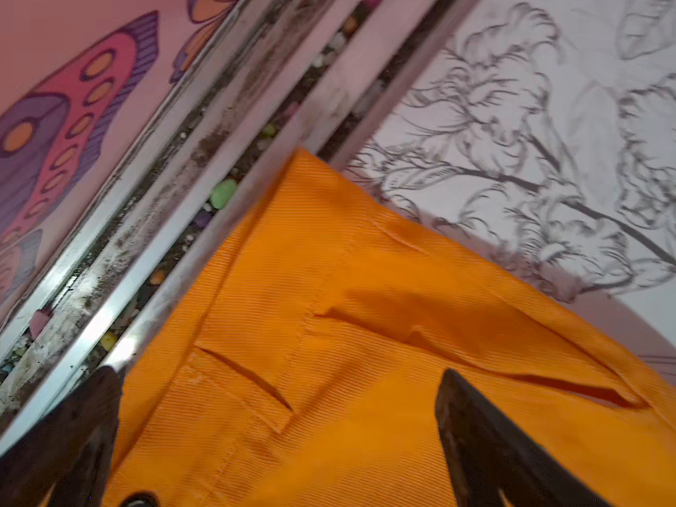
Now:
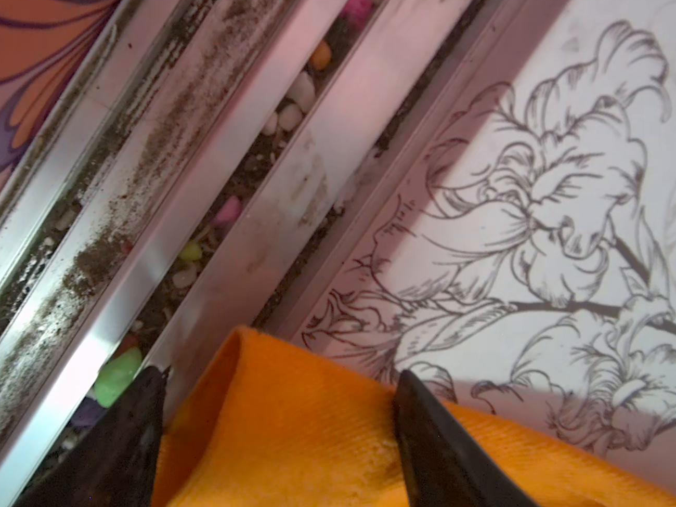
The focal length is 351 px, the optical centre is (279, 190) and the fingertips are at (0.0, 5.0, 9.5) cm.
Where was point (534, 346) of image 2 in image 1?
[475, 200]
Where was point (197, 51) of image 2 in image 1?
[279, 27]
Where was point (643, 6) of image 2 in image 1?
out of view
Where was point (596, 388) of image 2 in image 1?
[525, 242]
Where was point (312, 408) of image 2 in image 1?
[330, 191]
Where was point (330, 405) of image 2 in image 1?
[342, 191]
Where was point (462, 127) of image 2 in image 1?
[428, 63]
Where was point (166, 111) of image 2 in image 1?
[258, 60]
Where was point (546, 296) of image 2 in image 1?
[482, 167]
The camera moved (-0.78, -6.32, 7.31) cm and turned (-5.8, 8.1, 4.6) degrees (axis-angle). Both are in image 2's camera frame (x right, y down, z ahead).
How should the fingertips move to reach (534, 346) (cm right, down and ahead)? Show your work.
Same point in image 1: (475, 200)
Lens distortion: small
Without the rotation = (475, 200) rotated by (5.8, -8.1, -4.6) degrees = (414, 152)
Disparity in y = 152 - 346 = -194 px
Pixels from centre = 152 - 190 = -38 px
Depth = (focal length * move down - pixels from centre * move ahead) / disparity = (351 * (-6.32) - (-38) * 7.31) / (-194) = (-2218.32 - (-277.78)) / (-194) = -1940.54 / (-194) = 10.0 cm
Right of the camera ~ 7.3 cm
Down from the camera ~ 4.2 cm
Offset = (right, down, depth) - fingertips = (7.3, 4.2, 10.0) - (0.0, 5.0, 9.5) = (7.3, -0.8, 0.5) cm
If I closed now, would that point be between the fingertips? no
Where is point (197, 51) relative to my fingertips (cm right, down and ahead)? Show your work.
Same point in image 1: (279, 27)
Lens distortion: small, but non-square pixels can throw off triangulation
Depth by eye ~ 11.7 cm
Right of the camera ~ -2.7 cm
Down from the camera ~ -4.3 cm
Offset = (right, down, depth) - fingertips = (-2.7, -4.3, 11.7) - (0.0, 5.0, 9.5) = (-2.7, -9.3, 2.2) cm
If I closed now, would that point be between the fingertips? no
